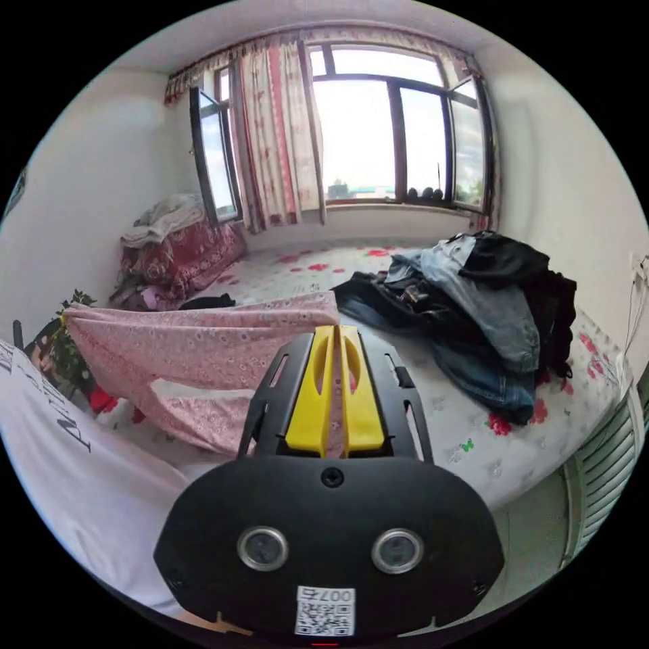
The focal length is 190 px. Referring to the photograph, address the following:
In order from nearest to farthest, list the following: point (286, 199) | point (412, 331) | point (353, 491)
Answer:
point (353, 491), point (412, 331), point (286, 199)

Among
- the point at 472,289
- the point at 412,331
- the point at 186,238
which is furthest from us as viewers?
the point at 186,238

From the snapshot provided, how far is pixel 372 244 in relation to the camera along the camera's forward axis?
1539 millimetres

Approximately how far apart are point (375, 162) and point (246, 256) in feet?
5.03

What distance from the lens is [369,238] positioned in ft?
5.20

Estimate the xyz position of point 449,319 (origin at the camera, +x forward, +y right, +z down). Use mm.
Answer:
(462, 337, -35)

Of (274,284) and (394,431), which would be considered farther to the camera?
(274,284)

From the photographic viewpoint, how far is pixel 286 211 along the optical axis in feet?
4.74

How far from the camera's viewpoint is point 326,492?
0.04m

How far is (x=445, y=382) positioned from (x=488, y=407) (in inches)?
5.51

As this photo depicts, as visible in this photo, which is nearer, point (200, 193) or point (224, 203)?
point (200, 193)

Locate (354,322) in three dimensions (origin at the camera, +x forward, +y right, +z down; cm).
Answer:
(68.6, 10.1, -3.7)

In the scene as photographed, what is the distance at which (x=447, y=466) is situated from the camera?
28.5 centimetres

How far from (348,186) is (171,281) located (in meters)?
1.69

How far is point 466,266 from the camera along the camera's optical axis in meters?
0.48

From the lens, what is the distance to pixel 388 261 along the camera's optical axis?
117.7cm

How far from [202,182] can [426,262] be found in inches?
64.58

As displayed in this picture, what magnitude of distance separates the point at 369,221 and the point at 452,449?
5.599ft

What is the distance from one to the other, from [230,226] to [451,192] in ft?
7.24

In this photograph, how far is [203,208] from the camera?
1.15 meters

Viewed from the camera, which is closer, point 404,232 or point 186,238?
point 186,238

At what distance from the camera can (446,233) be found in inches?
59.14

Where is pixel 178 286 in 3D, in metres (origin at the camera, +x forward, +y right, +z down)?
(0.984, -0.951, -0.294)
